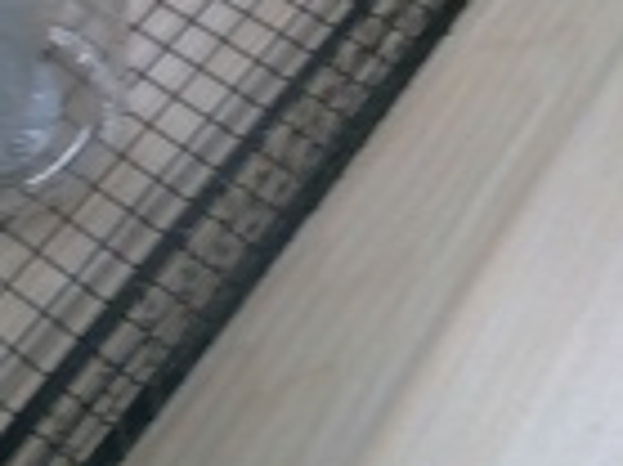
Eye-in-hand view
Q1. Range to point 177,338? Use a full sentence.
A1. The z-distance from the camera to point 177,338 is 274 mm.

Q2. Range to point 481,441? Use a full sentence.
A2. The z-distance from the camera to point 481,441 is 279 mm.

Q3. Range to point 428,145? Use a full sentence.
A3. The z-distance from the camera to point 428,145 is 312 mm.

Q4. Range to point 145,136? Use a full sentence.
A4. The z-distance from the camera to point 145,136 is 298 mm.

